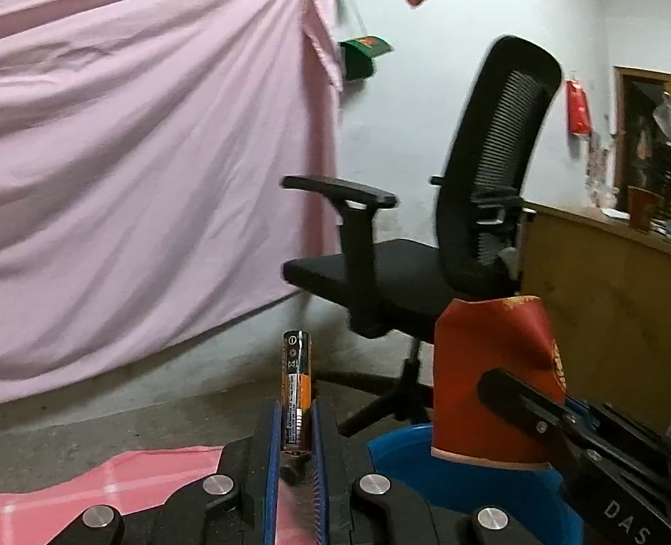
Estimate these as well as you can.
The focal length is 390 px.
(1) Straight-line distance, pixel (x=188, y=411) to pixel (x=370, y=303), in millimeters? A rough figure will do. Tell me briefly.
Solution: Just about 720 mm.
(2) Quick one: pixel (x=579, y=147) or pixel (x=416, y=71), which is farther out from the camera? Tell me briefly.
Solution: pixel (x=579, y=147)
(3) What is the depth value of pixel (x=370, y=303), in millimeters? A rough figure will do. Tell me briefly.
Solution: It's 671 mm away.
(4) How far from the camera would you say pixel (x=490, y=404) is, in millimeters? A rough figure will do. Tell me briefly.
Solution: The camera is 142 mm from pixel (x=490, y=404).
